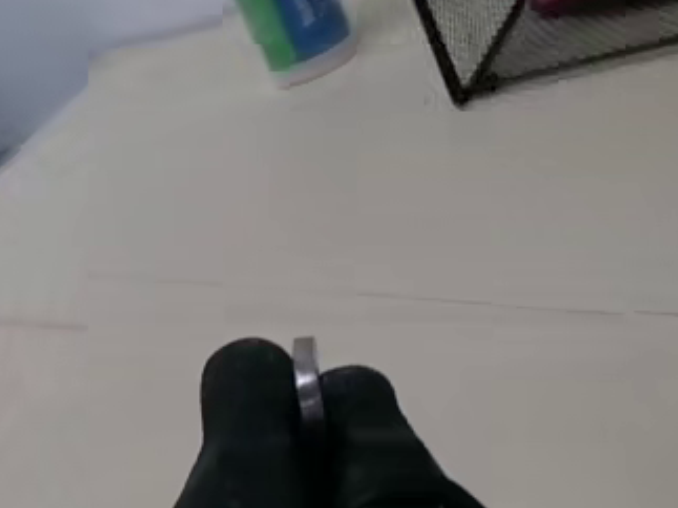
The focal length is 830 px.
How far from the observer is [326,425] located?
0.282 ft

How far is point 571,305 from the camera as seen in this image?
0.279m

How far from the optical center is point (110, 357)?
1.259 ft

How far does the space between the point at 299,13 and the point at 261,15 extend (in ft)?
0.078

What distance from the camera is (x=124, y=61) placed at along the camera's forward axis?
81.0cm

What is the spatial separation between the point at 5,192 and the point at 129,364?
0.368m

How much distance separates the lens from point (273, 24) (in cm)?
52.1

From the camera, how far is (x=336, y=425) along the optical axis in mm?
85

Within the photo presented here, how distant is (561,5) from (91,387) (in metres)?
0.295

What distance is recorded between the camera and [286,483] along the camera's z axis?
6.9 cm

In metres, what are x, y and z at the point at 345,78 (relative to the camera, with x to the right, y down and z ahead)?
(0.003, -0.105, 0.519)

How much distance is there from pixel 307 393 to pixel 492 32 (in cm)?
41.6

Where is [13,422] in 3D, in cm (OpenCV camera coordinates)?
(-15.7, 8.1, 37.6)

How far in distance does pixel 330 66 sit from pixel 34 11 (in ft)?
1.545

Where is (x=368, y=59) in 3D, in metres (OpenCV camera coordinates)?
(0.016, -0.117, 0.524)

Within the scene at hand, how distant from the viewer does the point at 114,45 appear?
0.843m

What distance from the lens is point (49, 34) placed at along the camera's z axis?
87.1 centimetres
